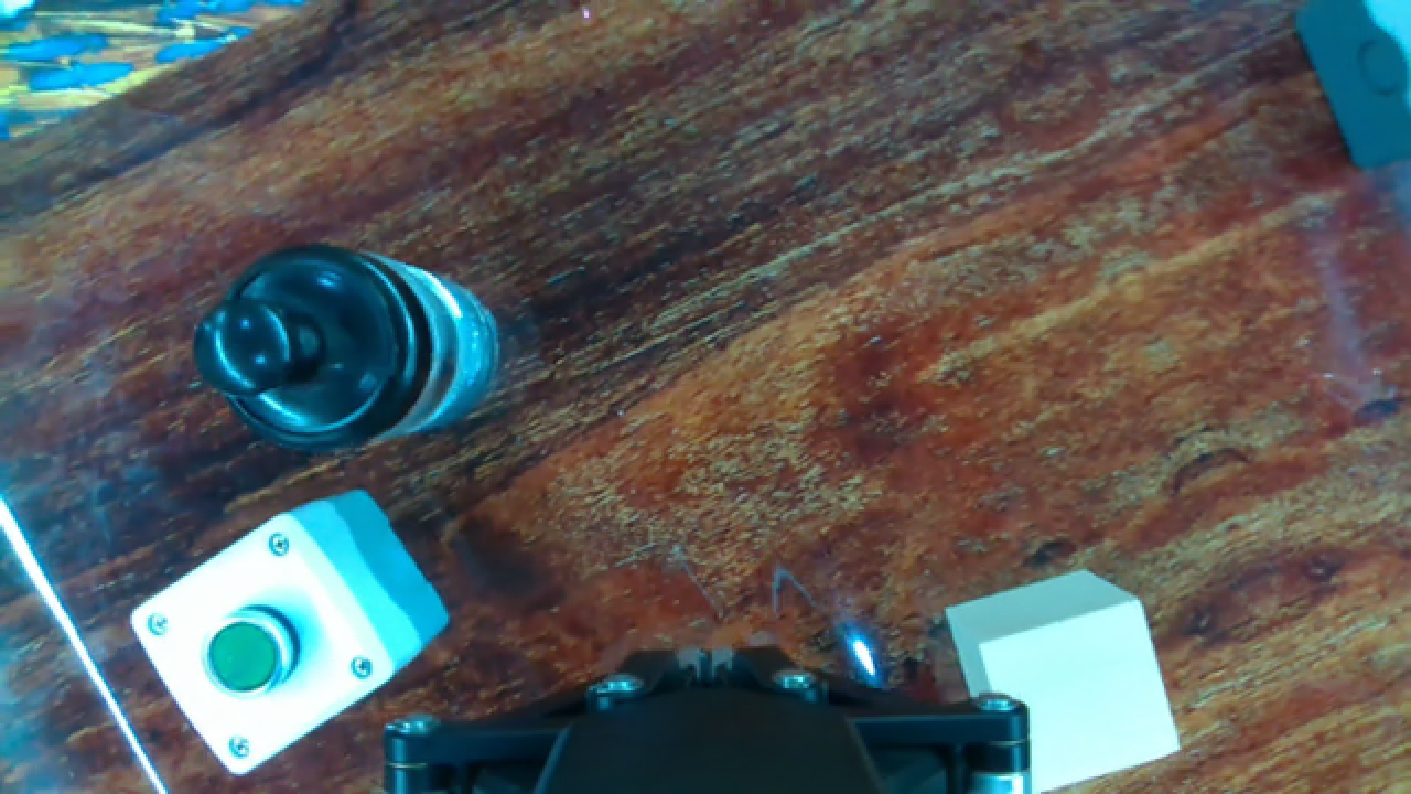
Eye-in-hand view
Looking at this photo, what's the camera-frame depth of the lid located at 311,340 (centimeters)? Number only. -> 28.8
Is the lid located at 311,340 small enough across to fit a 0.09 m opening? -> Yes
